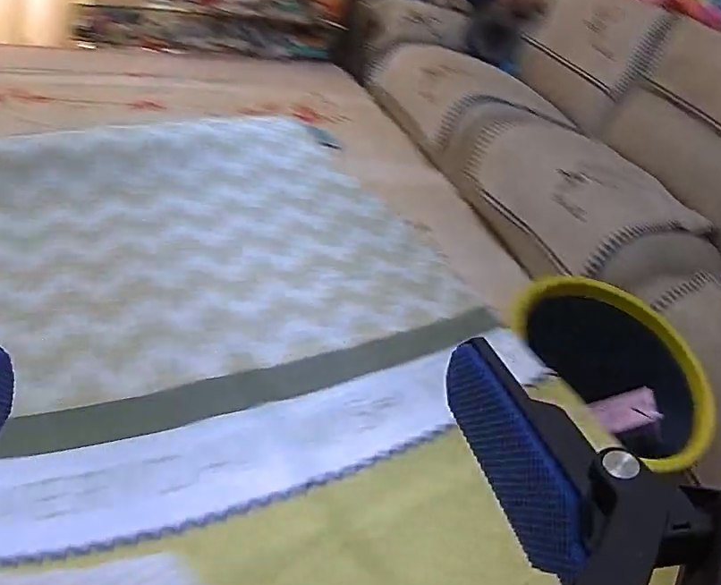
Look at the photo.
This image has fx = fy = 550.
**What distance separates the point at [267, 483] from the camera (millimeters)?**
230 millimeters

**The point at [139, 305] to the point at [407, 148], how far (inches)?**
65.7 inches

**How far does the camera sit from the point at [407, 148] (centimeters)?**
185.3 centimeters

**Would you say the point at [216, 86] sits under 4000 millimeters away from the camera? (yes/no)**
yes

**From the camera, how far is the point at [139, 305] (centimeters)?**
28.5 centimeters

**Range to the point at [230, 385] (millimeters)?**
265 millimeters

